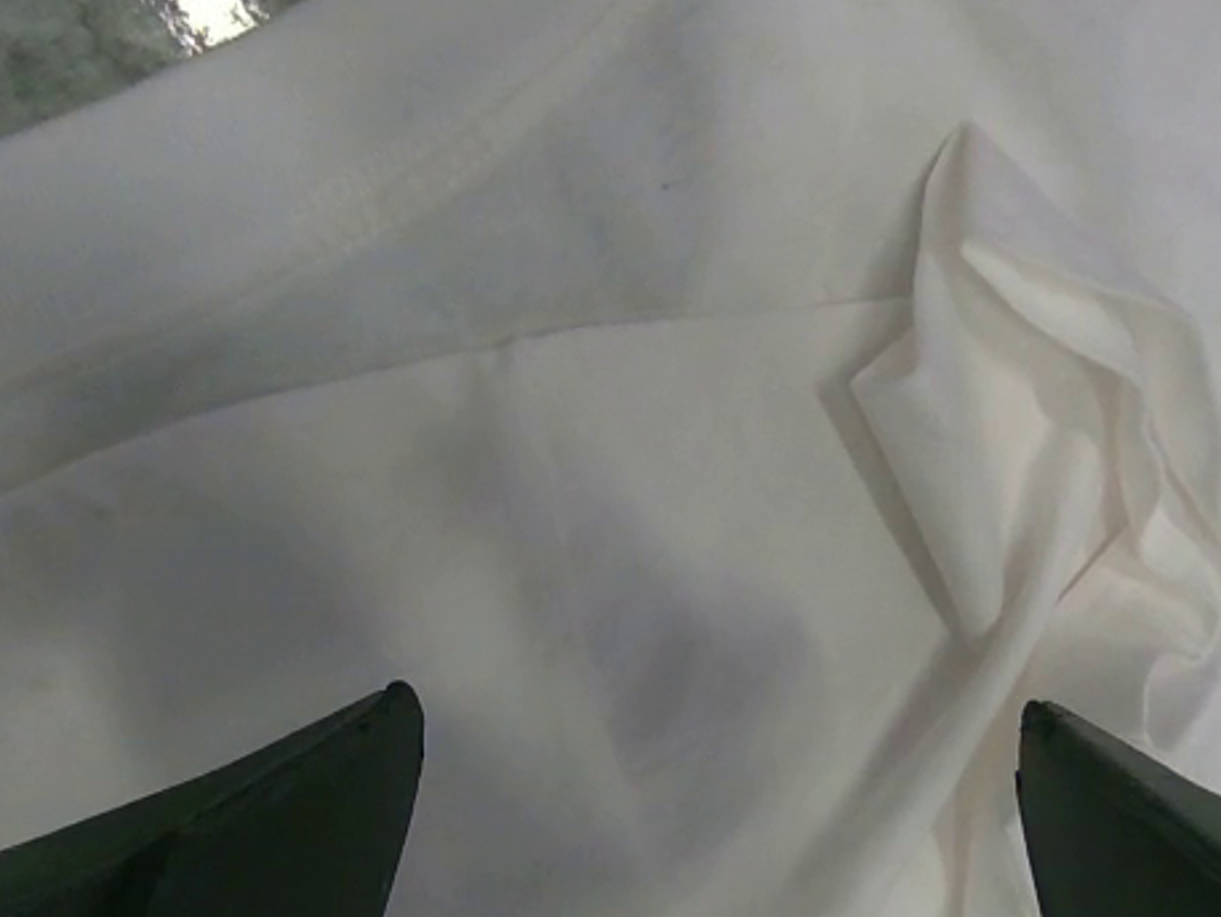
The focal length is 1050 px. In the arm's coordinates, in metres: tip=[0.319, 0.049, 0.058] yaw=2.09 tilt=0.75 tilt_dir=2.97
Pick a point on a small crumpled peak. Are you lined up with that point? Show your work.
Small crumpled peak: pixel (1027, 459)
Spot straight below the gripper: (595, 624)
Gap right in the picture ≈ 0.097 m
Gap up in the picture ≈ 0.021 m
Picture right, in the arm's axes = (cos(yaw), sin(yaw)) = (cos(2.09), sin(2.09)) = (-0.496, 0.868)
Picture up, in the arm's axes = (-sin(yaw), cos(yaw)) = (-0.868, -0.496)
Move = gap right · picture right + gap up · picture up = 0.097 · (-0.496, 0.868) + 0.021 · (-0.868, -0.496) = (-0.066, 0.074) m
Target = tip + move = (0.319, 0.049) + (-0.066, 0.074) = (0.253, 0.123) m
Distance to move = √((-0.066)² + 0.074²) = 0.099 m
Lined up (within 0.02 m)? 0.099 ≥ 0.02, so no
